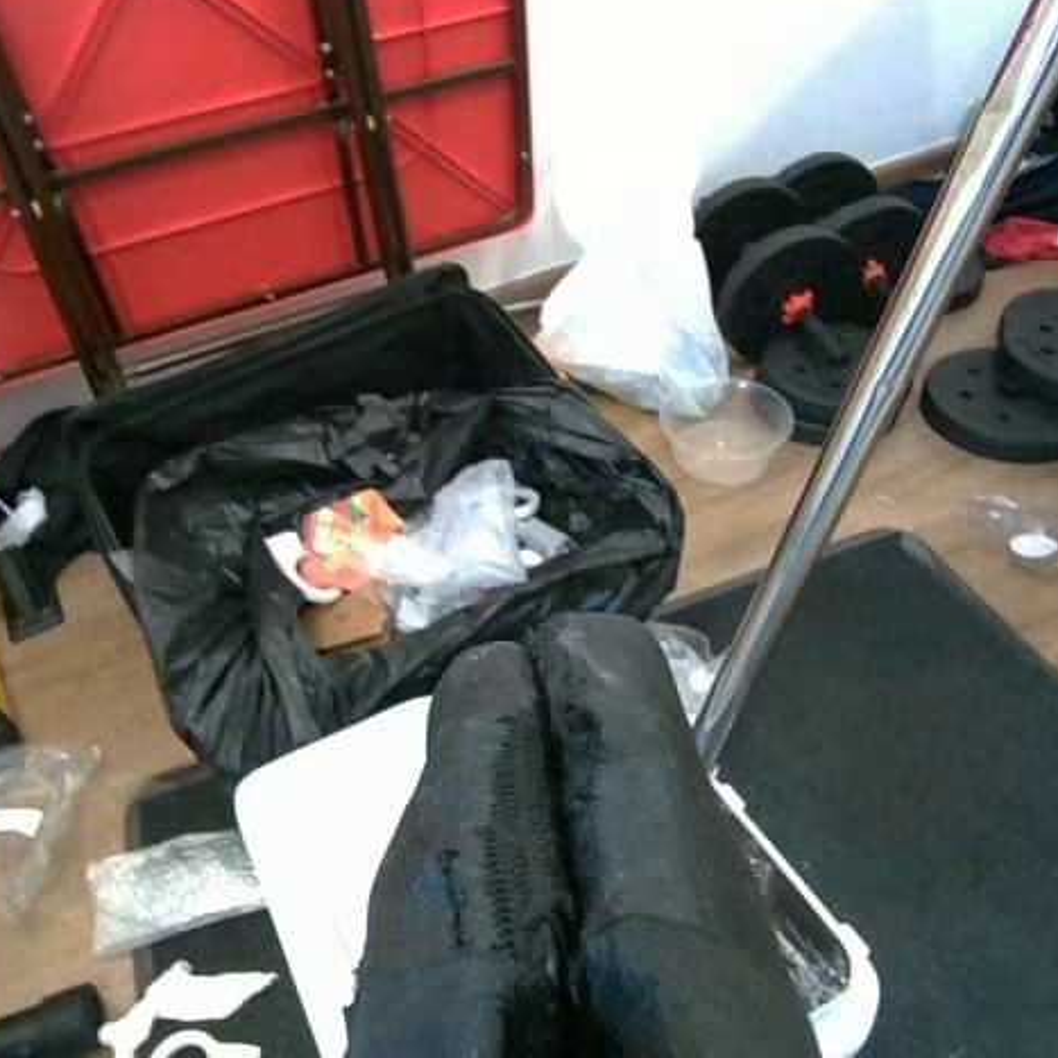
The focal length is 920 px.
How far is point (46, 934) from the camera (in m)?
0.847
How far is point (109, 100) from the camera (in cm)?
100.1
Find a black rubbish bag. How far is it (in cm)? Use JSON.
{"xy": [248, 689], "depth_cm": 75.3}
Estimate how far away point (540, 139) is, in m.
1.328
